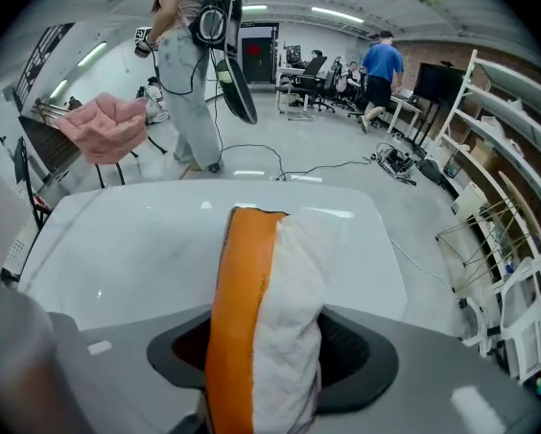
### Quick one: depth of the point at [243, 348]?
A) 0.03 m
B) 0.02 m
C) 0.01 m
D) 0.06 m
D

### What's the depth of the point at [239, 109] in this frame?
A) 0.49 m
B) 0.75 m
B

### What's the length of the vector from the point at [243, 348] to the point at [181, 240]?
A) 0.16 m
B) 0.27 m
A

